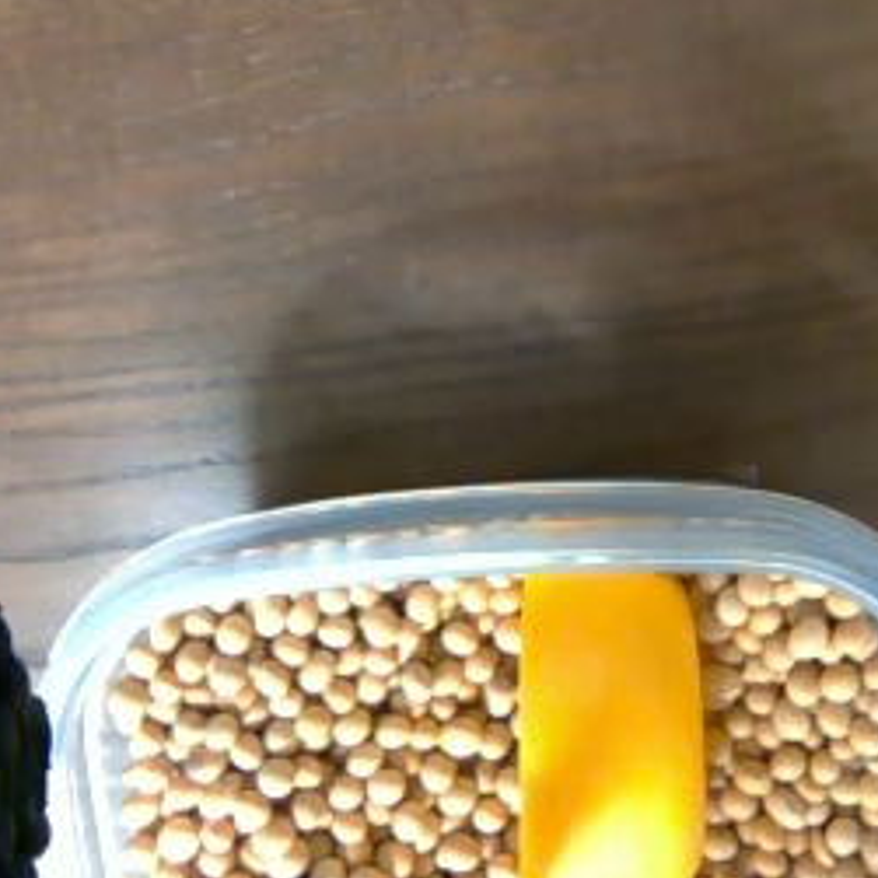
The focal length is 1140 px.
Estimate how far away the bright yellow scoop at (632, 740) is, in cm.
19.1
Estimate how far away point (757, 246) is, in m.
0.244
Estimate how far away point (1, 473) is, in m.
0.256
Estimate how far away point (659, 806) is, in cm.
18.5
